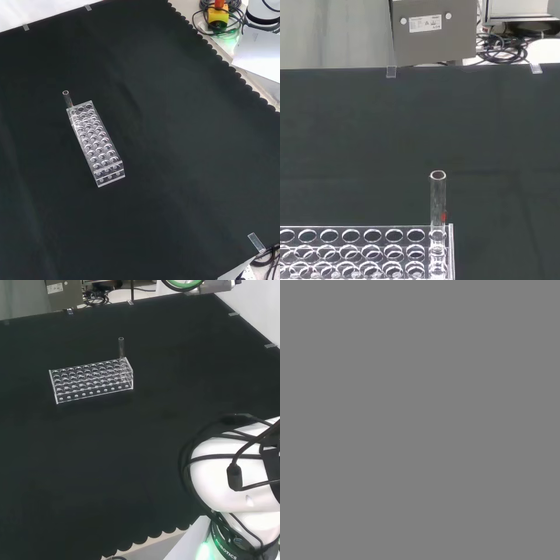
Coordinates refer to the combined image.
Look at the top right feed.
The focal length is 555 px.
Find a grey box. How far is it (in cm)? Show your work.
Position in the image: (434, 19)
Edges: (392, 22), (475, 22)
Span in pixels = 475 - 392 = 83 px
True span ≈ 27.0 cm
Depth = focal length · true span / span in pixels = 555 · 27.0 / 83 = 180.5 cm
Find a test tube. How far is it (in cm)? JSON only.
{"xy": [438, 211], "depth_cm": 57.7}
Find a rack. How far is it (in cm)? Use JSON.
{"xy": [334, 275], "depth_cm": 64.3}
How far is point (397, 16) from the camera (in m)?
1.683
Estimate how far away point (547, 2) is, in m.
2.313
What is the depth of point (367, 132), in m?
0.889
